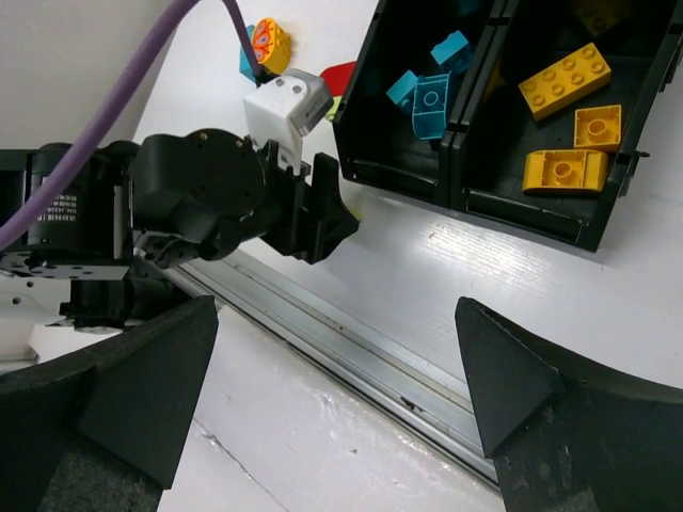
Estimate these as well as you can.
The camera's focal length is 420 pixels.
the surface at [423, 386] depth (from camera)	15.6 inches
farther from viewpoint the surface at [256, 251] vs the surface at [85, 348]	the surface at [256, 251]
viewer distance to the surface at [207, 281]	22.0 inches
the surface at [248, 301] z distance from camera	20.5 inches
